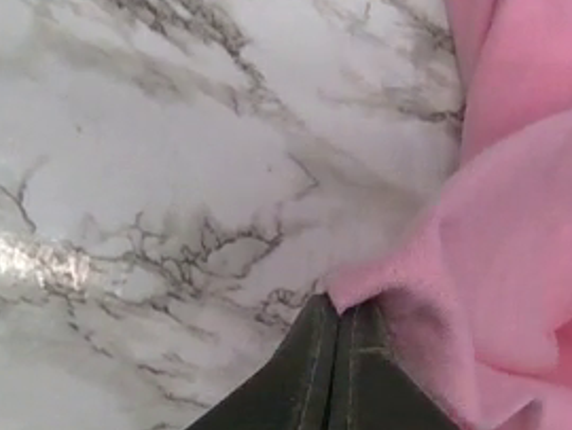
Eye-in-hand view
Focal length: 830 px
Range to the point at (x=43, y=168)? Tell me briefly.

The depth is 307 millimetres.

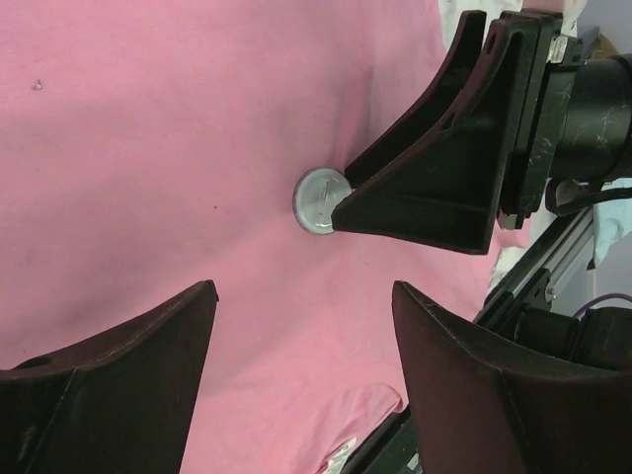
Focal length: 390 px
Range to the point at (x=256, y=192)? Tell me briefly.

The depth is 217 millimetres.

